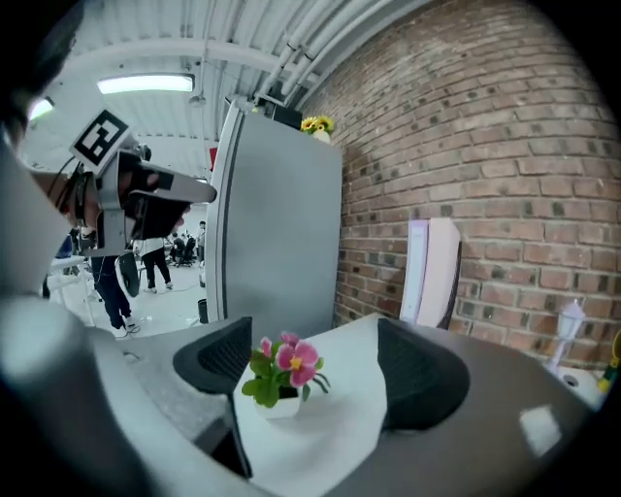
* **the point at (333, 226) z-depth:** 67cm.
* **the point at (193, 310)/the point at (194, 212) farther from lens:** The point at (194, 212).
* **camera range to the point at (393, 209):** 53cm.
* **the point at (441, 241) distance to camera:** 21cm.
